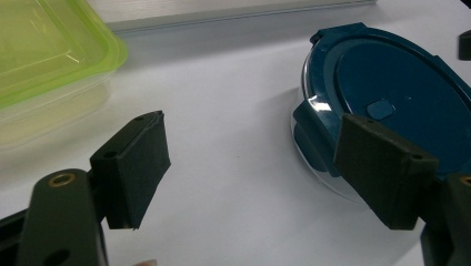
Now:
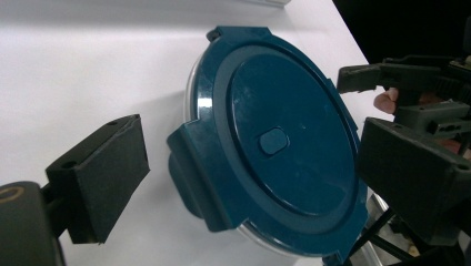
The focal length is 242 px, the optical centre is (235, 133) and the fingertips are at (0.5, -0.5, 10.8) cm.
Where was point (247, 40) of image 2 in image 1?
[344, 36]
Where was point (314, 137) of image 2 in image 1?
[423, 106]
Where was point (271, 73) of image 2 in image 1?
[371, 55]
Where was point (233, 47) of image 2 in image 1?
[334, 43]
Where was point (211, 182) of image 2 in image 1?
[332, 136]
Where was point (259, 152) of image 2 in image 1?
[367, 118]
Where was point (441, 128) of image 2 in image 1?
out of view
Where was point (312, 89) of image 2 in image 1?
[415, 65]
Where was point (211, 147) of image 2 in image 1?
[328, 114]
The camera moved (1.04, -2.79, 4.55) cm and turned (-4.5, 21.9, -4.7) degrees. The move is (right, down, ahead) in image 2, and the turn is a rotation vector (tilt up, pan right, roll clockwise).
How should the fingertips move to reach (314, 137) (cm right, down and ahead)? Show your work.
Same point in image 1: (423, 106)
Lens distortion: small
Without the rotation = (423, 106) rotated by (4.5, -21.9, 4.7) degrees = (307, 103)
Parallax in y = 103 − 137 = -34 px
Pixels from centre = 103 − 133 = -30 px
Depth = (focal length × move down − pixels from centre × move ahead) / parallax = (242 × (-2.79) − (-30) × 4.55) / (-34) = (-675.18 − (-136.5)) / (-34) = -538.68 / (-34) = 15.8 cm
Right of the camera = (x − centre x) × depth / focal length = (314 − 235) × 15.8 / 242 = 5.2 cm
Down from the camera = (y − centre y) × depth / focal length = (137 − 133) × 15.8 / 242 = 0.3 cm
From the fingertips = (right, down, depth) − fingertips = (5.2, 0.3, 15.8) − (0.5, -0.5, 10.8) = (4.7, 0.8, 5.0) cm
Between the fingers? no
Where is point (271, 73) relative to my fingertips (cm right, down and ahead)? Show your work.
Same point in image 1: (371, 55)
Lens distortion: small
Without the rotation = (371, 55) rotated by (4.5, -21.9, 4.7) degrees = (274, 52)
Parallax in y = 52 − 73 = -21 px
Pixels from centre = 52 − 133 = -81 px
Depth = (focal length × move down − pixels from centre × move ahead) / parallax = (242 × (-2.79) − (-81) × 4.55) / (-21) = (-675.18 − (-368.55)) / (-21) = -306.63 / (-21) = 14.6 cm
Right of the camera = (x − centre x) × depth / focal length = (271 − 235) × 14.6 / 242 = 2.2 cm
Down from the camera = (y − centre y) × depth / focal length = (73 − 133) × 14.6 / 242 = -3.6 cm
From the fingertips = (right, down, depth) − fingertips = (2.2, -3.6, 14.6) − (0.5, -0.5, 10.8) = (1.7, -3.1, 3.8) cm
Between the fingers? no
